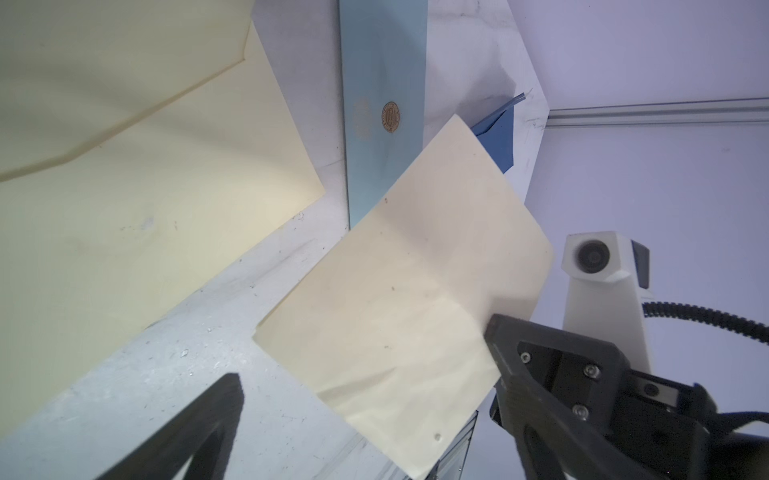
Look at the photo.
- Straight-line distance, gripper fingertips to the paper at column 375, row 331?
- Approximately 2 cm.
